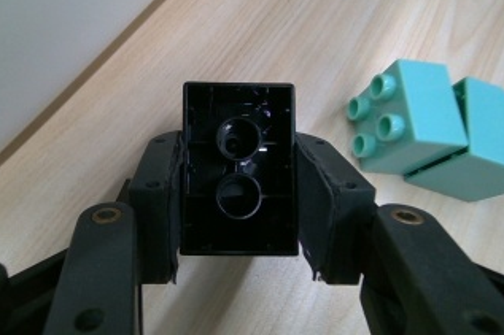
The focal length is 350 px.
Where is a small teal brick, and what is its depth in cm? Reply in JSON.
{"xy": [403, 116], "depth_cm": 11.4}
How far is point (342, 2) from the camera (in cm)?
17.0
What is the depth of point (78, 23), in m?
0.104
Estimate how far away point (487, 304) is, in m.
0.045
